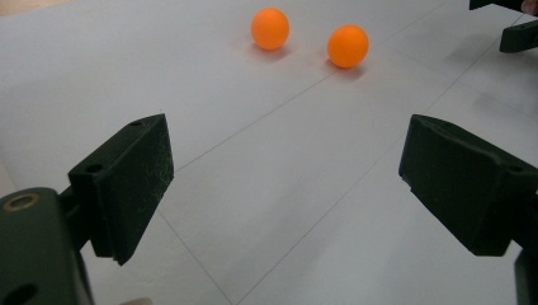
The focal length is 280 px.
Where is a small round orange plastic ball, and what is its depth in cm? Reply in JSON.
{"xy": [269, 27], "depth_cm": 26.9}
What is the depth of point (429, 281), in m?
0.16
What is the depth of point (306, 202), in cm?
18.5
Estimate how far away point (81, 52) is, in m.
0.27
